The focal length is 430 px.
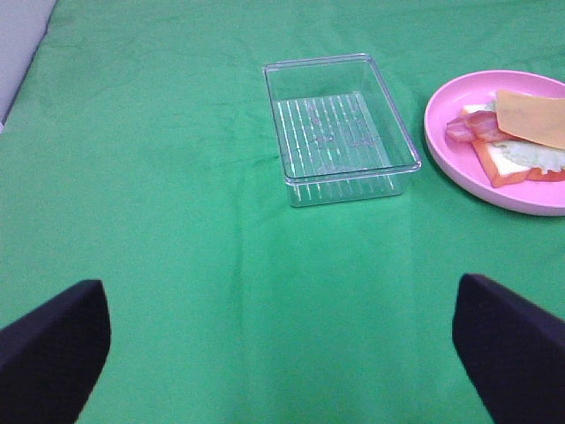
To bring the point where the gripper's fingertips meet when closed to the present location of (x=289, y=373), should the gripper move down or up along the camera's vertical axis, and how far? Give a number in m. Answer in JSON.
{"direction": "down", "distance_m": 0.111}

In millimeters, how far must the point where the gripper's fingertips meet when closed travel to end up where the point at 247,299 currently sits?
274

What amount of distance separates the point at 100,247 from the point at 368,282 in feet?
0.839

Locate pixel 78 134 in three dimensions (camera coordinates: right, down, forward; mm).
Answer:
(-240, -68, 520)

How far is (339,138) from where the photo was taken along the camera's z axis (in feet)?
1.672

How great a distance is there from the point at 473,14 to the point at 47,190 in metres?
0.643

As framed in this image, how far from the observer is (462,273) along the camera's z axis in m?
0.399

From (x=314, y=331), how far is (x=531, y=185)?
277 millimetres

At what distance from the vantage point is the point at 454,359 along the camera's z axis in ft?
1.154

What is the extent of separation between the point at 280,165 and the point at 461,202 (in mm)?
193

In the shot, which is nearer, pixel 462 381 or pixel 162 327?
pixel 462 381

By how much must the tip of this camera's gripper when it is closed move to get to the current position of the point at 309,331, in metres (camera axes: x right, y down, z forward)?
(0.024, 0.085, 0.246)

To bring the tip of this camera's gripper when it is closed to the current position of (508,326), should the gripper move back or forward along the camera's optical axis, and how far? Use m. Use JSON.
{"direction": "back", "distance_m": 0.024}

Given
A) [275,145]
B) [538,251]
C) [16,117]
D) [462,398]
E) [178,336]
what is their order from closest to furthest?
[462,398] < [178,336] < [538,251] < [275,145] < [16,117]

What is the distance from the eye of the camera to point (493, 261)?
0.406 metres

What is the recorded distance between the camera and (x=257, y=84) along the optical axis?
1.892 feet

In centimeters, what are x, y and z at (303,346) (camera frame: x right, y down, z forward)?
(1.8, 12.6, 35.9)

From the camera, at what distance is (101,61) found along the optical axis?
61.2 cm

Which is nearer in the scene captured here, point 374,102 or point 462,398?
point 462,398

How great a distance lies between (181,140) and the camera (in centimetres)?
51.2

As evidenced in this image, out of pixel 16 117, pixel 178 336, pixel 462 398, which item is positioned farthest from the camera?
pixel 16 117

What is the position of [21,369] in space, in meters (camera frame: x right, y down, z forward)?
(-0.049, 0.033, 0.082)

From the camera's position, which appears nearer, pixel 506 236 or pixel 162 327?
pixel 162 327

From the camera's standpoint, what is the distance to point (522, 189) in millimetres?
450

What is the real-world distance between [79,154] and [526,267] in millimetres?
478

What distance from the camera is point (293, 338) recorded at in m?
0.363

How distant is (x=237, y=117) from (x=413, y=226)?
0.248 metres
